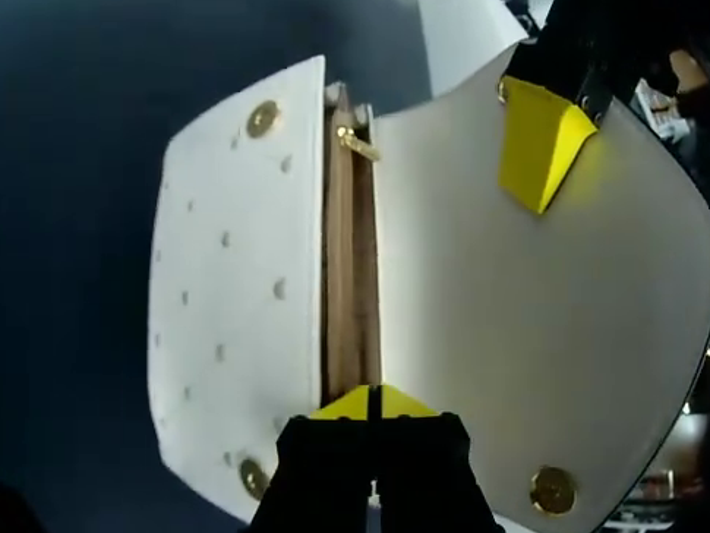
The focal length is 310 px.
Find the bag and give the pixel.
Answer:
(240,300)

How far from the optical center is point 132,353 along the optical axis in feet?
0.512

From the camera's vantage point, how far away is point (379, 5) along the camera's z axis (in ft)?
1.210

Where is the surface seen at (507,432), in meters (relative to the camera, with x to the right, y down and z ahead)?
(0.056, 0.062, 0.093)

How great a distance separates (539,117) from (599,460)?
0.110 metres

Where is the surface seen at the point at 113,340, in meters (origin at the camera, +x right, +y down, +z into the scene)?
(-0.154, 0.046, 0.149)

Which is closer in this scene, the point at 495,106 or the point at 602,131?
the point at 602,131

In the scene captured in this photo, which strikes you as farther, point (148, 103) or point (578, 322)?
point (148, 103)

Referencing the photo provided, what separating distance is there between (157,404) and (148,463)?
0.175 ft

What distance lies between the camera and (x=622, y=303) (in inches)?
2.63

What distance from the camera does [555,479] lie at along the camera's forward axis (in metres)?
0.071

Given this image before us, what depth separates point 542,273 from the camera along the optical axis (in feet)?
0.303

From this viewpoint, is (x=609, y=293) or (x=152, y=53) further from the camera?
(x=152, y=53)

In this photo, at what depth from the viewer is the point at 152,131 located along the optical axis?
0.176 metres

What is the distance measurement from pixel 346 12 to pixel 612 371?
18.25 inches

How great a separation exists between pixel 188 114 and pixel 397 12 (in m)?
0.425

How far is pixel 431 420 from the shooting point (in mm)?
78

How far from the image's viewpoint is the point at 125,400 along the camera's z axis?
0.479ft
